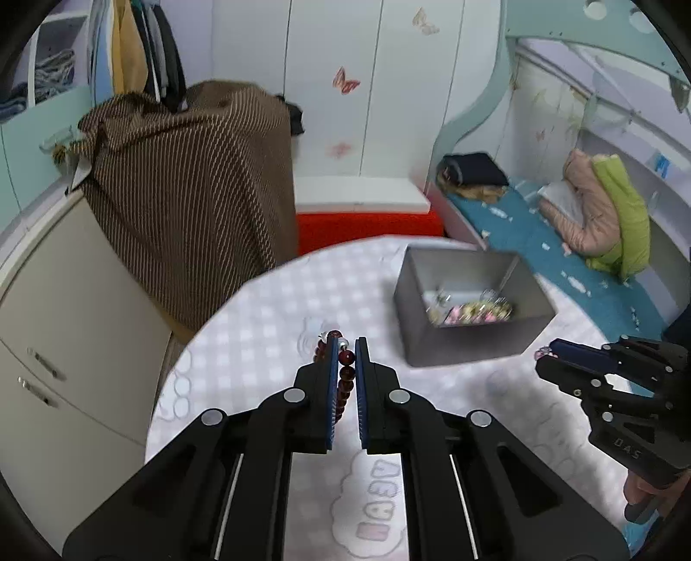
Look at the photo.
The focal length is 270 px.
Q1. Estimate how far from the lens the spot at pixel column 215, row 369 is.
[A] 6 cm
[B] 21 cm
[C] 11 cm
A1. [B] 21 cm

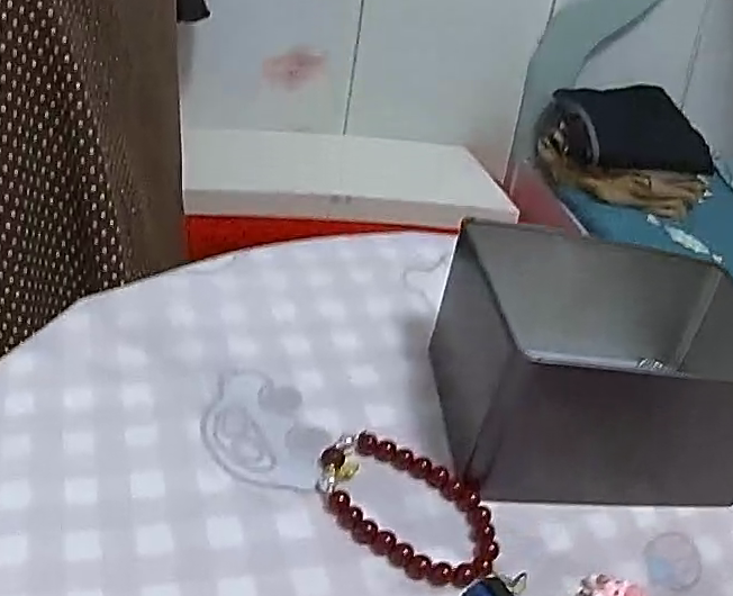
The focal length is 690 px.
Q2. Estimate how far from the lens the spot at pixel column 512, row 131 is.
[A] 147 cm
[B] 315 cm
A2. [A] 147 cm

